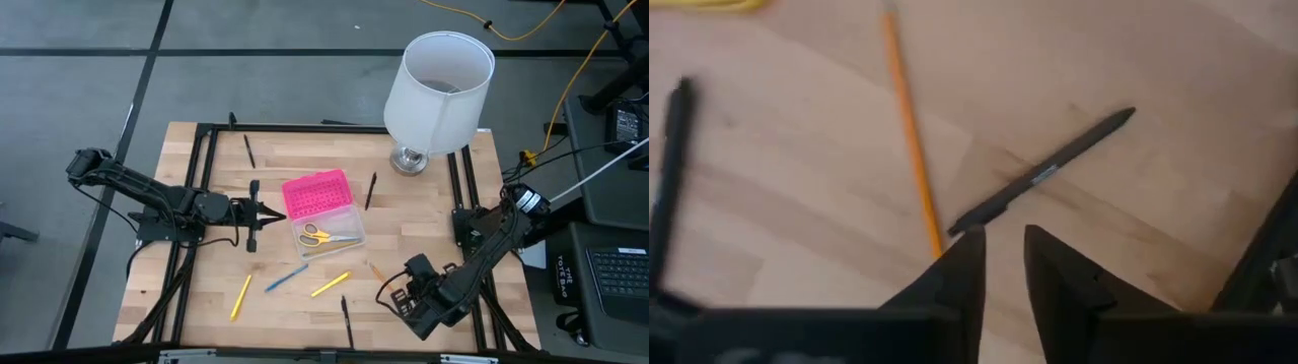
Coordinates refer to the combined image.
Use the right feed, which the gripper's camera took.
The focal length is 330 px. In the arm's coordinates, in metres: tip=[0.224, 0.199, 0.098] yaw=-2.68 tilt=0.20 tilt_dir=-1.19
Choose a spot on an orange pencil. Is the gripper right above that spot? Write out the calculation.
Orange pencil: pixel (915, 152)
Spot straight below the gripper: (986, 182)
Gap right in the picture ≈ -0.046 m
Gap up in the picture ≈ 0.020 m
Picture right, in the arm's axes = (cos(yaw), sin(yaw)) = (cos(-2.68), sin(-2.68)) = (-0.895, -0.445)
Picture up, in the arm's axes = (-sin(yaw), cos(yaw)) = (0.445, -0.895)
Move = gap right * picture right + gap up * picture up = -0.046 * (-0.895, -0.445) + 0.020 * (0.445, -0.895) = (0.050, 0.003) m
New position = tip + move = (0.224, 0.199) + (0.050, 0.003) = (0.274, 0.202) m
Distance to move = sqrt(0.050^2 + 0.003^2) = 0.050 m
Lined up (within 0.02 m)? 0.050 >= 0.02, so no
